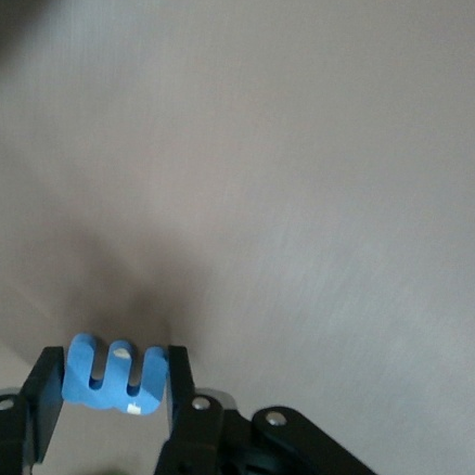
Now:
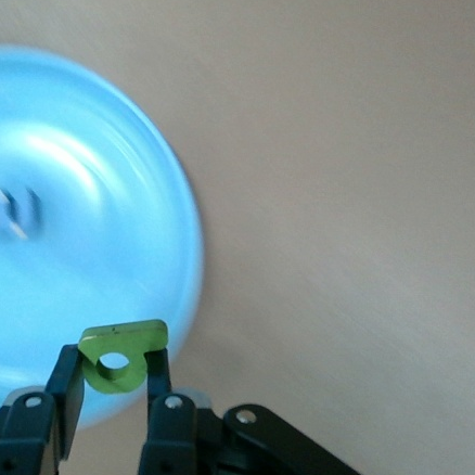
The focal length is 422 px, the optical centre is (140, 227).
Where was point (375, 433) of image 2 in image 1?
[346, 199]
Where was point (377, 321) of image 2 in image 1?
[377, 2]
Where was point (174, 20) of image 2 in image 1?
out of view
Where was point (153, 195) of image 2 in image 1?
out of view
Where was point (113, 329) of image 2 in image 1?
moved
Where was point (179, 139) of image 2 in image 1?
out of view
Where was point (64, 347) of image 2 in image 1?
on the gripper
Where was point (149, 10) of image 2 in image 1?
out of view
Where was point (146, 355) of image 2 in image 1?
on the gripper
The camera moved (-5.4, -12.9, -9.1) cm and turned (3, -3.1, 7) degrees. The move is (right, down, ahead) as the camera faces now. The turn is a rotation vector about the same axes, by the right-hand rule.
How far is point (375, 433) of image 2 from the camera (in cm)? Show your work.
Match in image 1: (346, 199)
Lens distortion: small
Corrected for the turn = (346, 199) rotated by (-3, 3.1, -7) degrees = (370, 194)
Shift in y = 194 - 433 = -239 px
Pixels from centre = 194 - 227 = -33 px
Depth = (focal length · move down - pixels from centre · move ahead) / shift = (422 · (-12.9) - (-33) · (-9.1)) / (-239) = (-5443.8 - 300.3) / (-239) = -5744.1 / (-239) = 24.0 cm
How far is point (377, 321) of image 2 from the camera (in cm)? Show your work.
Match in image 1: (377, 2)
Lens distortion: small
Corrected for the turn = (377, 2) rotated by (-3, 3.1, -7) degrees = (372, -5)
Shift in y = -5 - 321 = -326 px
Pixels from centre = -5 - 227 = -232 px
Depth = (focal length · move down - pixels from centre · move ahead) / shift = (422 · (-12.9) - (-232) · (-9.1)) / (-326) = (-5443.8 - 2111.2) / (-326) = -7555 / (-326) = 23.2 cm
